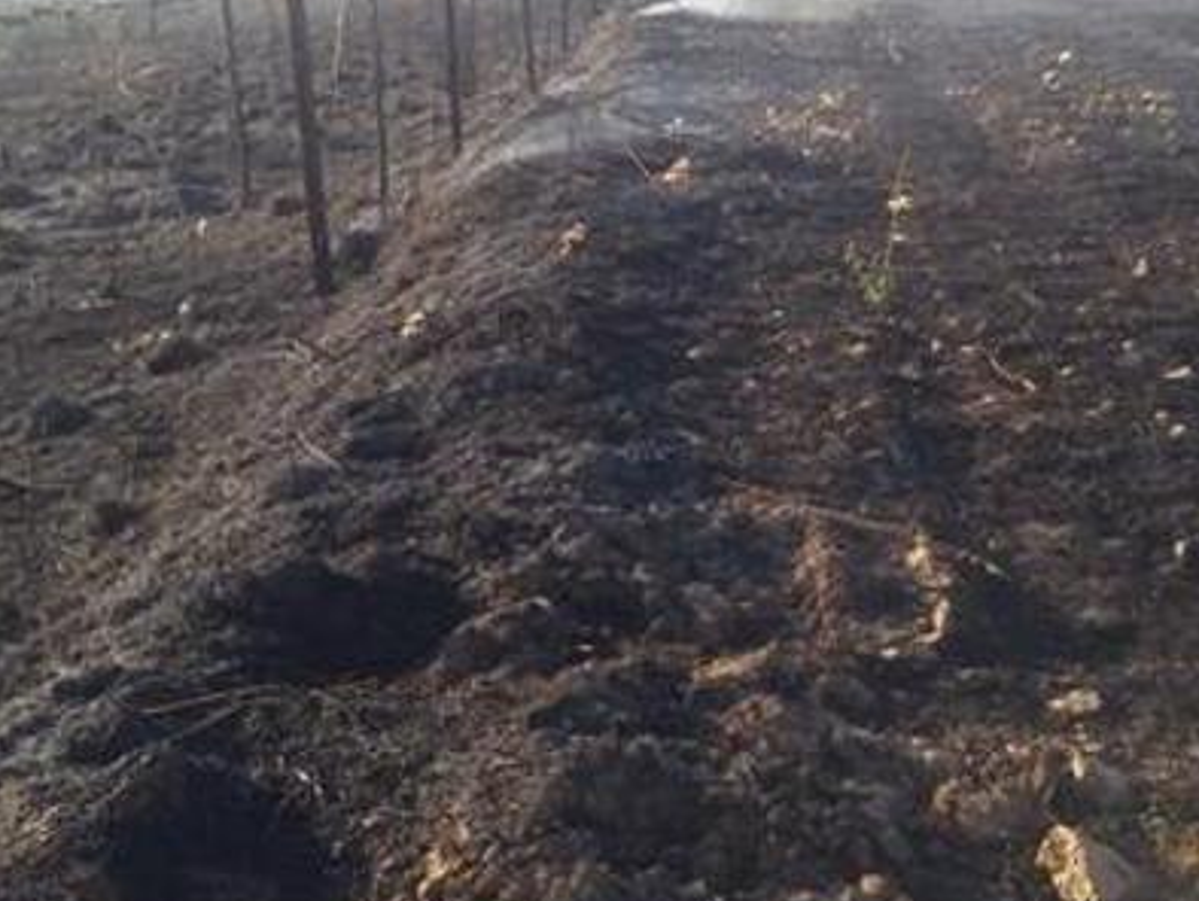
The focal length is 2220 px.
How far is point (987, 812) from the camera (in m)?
4.008
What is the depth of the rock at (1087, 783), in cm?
407.0
